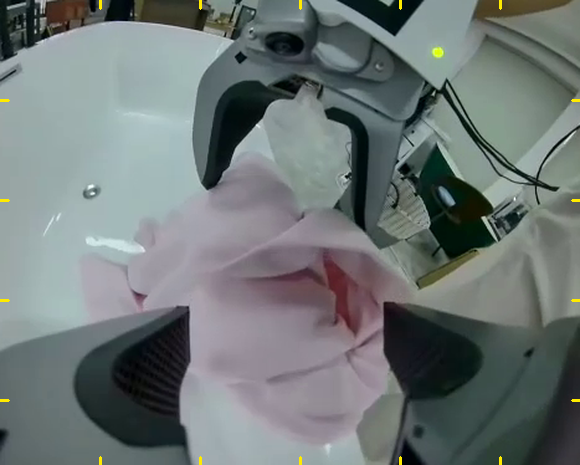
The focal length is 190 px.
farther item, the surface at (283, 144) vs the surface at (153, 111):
surface at (283, 144)
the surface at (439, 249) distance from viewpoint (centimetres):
165
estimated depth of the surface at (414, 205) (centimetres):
82
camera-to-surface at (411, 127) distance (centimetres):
193
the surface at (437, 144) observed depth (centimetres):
154
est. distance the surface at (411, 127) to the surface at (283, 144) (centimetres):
184
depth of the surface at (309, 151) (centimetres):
146
